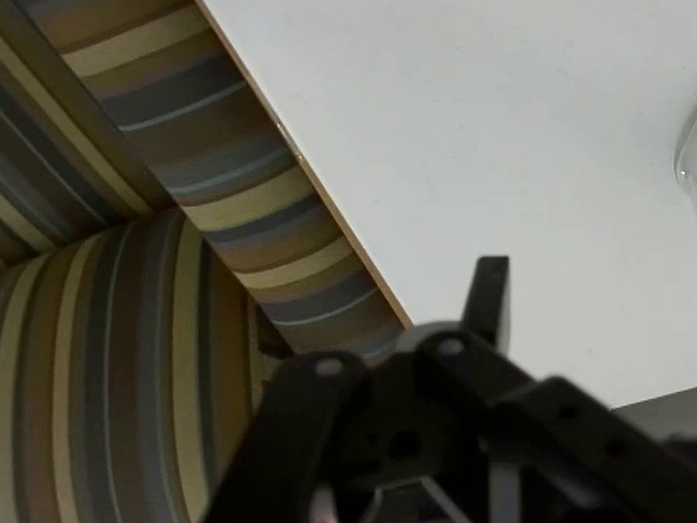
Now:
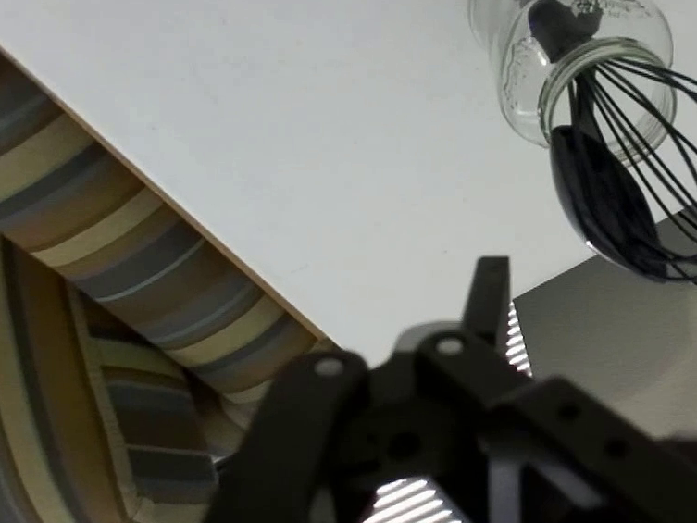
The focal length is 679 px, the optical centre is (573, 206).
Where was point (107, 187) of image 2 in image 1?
[313, 232]
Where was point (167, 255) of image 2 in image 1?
[343, 297]
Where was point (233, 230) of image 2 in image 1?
[413, 296]
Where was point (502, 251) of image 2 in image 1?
[641, 361]
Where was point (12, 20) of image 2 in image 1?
[296, 101]
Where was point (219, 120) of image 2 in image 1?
[432, 205]
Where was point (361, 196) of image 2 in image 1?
[530, 289]
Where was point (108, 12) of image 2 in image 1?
[372, 106]
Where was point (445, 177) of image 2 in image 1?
[609, 287]
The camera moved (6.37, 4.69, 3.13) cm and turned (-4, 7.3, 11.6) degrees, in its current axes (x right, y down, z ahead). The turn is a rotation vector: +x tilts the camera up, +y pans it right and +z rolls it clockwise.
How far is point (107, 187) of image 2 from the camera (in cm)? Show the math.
In image 1: (313, 232)
Lens distortion: small
With the camera's turn undone = (313, 232) rotated by (4, -7.3, -11.6) degrees = (216, 249)
Disparity in x = 216 - 107 = 109 px
Pixels from centre = 216 - 573 = -357 px
Depth = (focal length · move right - pixels from centre · move ahead) / disparity = (679 · 6.37 - (-357) · 3.13) / 109 = (4325.23 - (-1117.41)) / 109 = 5442.64 / 109 = 49.9 cm
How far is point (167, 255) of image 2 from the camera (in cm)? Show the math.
In image 1: (343, 297)
Lens distortion: small
With the camera's turn undone = (343, 297) rotated by (4, -7.3, -11.6) degrees = (265, 308)
Disparity in x = 265 - 167 = 98 px
Pixels from centre = 265 - 573 = -308 px
Depth = (focal length · move right - pixels from centre · move ahead) / disparity = (679 · 6.37 - (-308) · 3.13) / 98 = (4325.23 - (-964.04)) / 98 = 5289.27 / 98 = 54.0 cm
